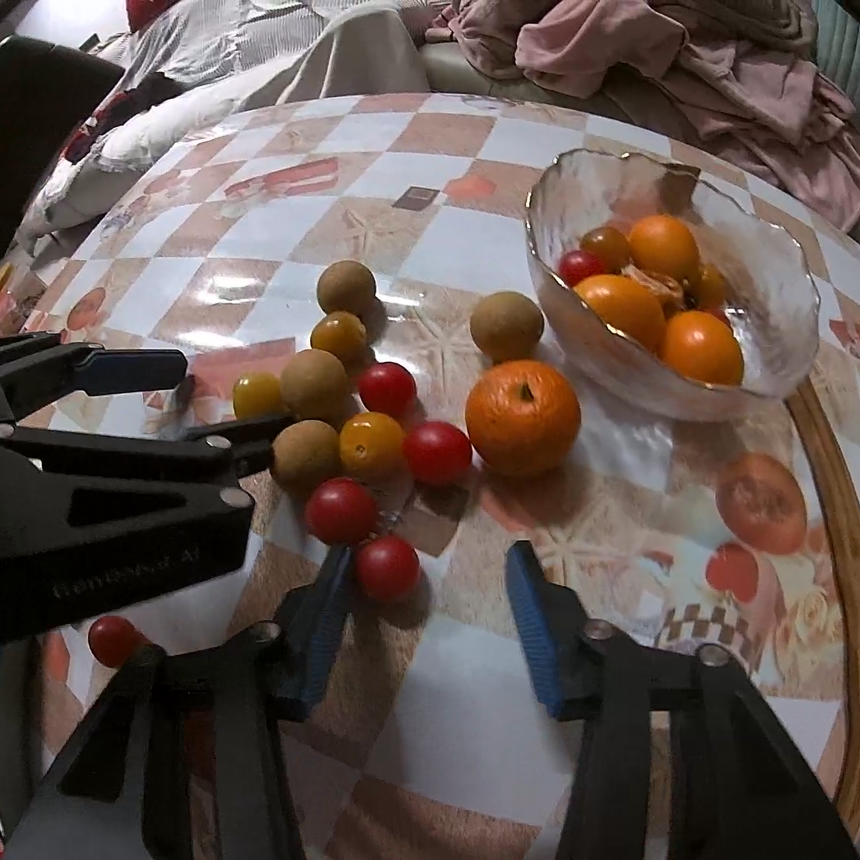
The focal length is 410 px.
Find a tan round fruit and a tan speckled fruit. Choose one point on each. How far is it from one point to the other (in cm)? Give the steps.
Tan round fruit: at (315, 386), depth ≈ 13.2 cm
Tan speckled fruit: at (307, 446), depth ≈ 12.7 cm
Offset across the image ≈ 2.0 cm
Depth offset = 13.2 - 12.7 = 0.5 cm
Distance = sqrt(offset across the image^2 + depth offset^2) = sqrt(2.0^2 + 0.5^2) = 2.1 cm
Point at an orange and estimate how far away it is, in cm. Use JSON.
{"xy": [628, 305], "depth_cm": 11.7}
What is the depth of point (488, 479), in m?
0.14
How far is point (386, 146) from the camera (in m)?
0.23
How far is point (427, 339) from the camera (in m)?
0.16
